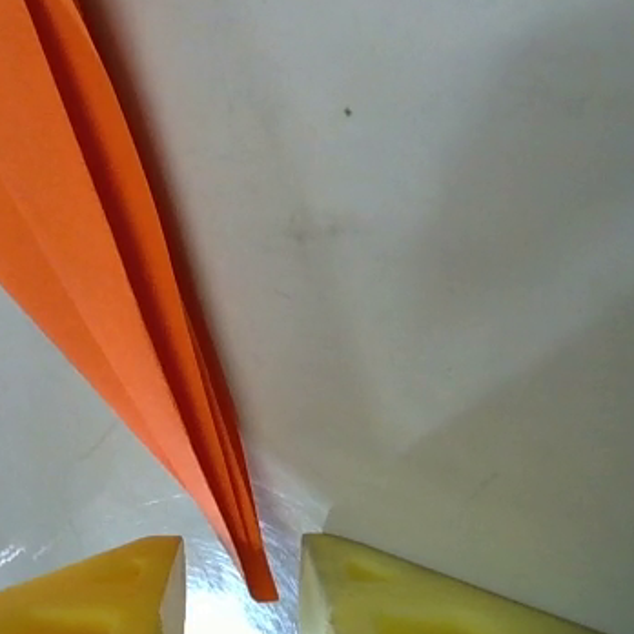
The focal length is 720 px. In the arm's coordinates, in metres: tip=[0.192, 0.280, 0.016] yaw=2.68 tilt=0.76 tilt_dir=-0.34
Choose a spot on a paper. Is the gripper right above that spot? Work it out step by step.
Paper: at (20, 188)
Where the gripper would land: (254, 561)
Offset right in the image ≈ -0.041 m
Offset up in the image ≈ 0.042 m
Image right, in the arm's axes = (cos(yaw), sin(yaw)) = (cos(2.68), sin(2.68)) = (-0.895, 0.445)
Image up, in the arm's axes = (-sin(yaw), cos(yaw)) = (-0.445, -0.895)
Move = offset right × image right + offset up × image up = -0.041 × (-0.895, 0.445) + 0.042 × (-0.445, -0.895) = (0.018, -0.056) m
Goal = tip + move = (0.192, 0.280) + (0.018, -0.056) = (0.210, 0.224) m
Distance to move = √(0.018² + (-0.056)²) = 0.059 m
Lined up (within 0.02 m)? 0.059 ≥ 0.02, so no
